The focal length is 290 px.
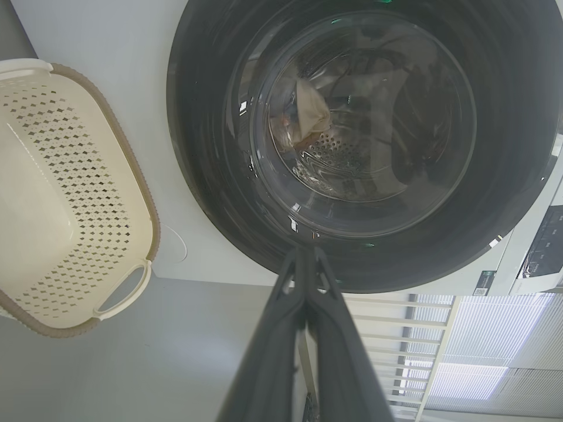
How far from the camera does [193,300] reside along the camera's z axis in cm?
82.0

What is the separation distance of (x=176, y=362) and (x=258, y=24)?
30.16 inches

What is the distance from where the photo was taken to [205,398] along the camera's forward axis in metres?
0.876

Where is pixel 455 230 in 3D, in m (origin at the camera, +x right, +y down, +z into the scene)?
(0.239, 0.027, 0.370)

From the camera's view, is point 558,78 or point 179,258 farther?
point 179,258

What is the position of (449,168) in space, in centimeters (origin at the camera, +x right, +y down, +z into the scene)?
(22.0, -5.6, 35.5)

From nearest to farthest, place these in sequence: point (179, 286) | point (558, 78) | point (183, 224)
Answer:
point (558, 78), point (183, 224), point (179, 286)

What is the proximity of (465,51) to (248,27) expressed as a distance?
231 millimetres

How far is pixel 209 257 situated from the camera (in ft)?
1.833

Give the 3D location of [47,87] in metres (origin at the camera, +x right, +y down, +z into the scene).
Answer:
(-0.262, -0.139, 0.336)

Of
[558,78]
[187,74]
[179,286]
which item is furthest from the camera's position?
[179,286]

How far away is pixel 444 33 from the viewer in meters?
0.276

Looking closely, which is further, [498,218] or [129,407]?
[129,407]

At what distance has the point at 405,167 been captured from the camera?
1.311 ft

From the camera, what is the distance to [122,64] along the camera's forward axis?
0.380m

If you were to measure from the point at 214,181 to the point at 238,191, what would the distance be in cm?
3.5

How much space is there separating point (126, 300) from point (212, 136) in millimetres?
245

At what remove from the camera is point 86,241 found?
490 mm

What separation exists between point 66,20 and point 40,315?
36.8cm

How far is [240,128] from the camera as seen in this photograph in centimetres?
37.3

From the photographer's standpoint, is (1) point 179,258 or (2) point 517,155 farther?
(1) point 179,258

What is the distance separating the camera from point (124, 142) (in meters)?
0.417

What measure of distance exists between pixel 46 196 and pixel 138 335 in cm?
33.2
